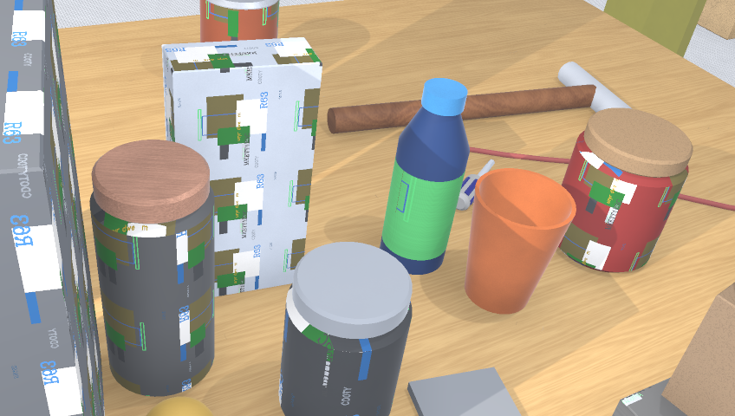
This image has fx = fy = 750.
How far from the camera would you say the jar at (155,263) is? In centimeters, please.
Approx. 39.2cm.
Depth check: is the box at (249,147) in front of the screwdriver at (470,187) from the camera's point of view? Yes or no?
Yes.
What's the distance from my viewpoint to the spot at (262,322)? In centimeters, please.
Approx. 52.2cm.
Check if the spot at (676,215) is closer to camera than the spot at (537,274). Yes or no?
No.
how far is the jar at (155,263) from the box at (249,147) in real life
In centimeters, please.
Approx. 10.8cm.
